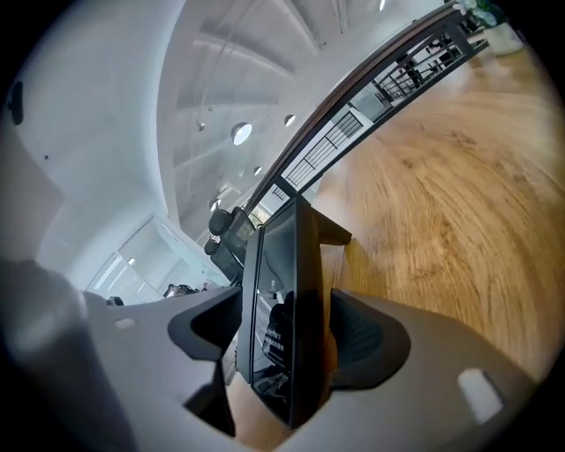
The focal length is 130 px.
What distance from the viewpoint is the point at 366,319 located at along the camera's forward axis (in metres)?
0.046

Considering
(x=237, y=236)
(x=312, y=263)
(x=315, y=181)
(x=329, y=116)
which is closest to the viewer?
(x=312, y=263)

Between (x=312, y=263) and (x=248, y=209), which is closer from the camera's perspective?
(x=312, y=263)

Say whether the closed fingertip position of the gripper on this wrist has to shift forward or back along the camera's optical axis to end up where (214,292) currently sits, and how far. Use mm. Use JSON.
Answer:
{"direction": "back", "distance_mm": 40}

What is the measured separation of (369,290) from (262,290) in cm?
10.0

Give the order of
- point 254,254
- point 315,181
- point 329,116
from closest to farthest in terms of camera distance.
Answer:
point 254,254 → point 329,116 → point 315,181

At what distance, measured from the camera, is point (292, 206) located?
115 mm

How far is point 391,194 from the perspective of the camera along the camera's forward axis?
0.155 meters

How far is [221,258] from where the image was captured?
1525mm

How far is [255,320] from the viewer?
0.379 ft

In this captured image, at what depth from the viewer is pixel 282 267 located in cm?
10.4

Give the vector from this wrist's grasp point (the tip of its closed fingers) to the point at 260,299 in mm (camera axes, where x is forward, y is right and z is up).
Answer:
(8, -15, -16)

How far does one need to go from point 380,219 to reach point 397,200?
0.034 meters

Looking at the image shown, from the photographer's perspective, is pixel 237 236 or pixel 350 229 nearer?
pixel 350 229

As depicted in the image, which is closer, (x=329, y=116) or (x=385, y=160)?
(x=385, y=160)

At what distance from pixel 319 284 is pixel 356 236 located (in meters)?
0.108

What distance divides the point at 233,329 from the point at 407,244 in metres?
0.161

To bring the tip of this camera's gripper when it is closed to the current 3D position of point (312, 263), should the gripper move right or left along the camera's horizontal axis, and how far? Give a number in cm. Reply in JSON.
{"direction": "right", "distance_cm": 2.8}

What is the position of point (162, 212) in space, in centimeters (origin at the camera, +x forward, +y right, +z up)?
(191.6, -219.6, 24.9)

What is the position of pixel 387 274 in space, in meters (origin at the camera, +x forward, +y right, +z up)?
(0.101, 0.094, -0.044)

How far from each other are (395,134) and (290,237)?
37.3cm

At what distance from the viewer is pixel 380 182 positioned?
0.191 m

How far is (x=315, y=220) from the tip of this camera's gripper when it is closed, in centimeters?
6.9

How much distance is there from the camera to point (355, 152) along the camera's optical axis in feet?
1.304

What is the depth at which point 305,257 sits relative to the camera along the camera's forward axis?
0.100 meters

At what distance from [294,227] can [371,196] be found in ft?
0.544

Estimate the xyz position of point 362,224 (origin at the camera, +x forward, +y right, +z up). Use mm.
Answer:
(173, 110, 2)
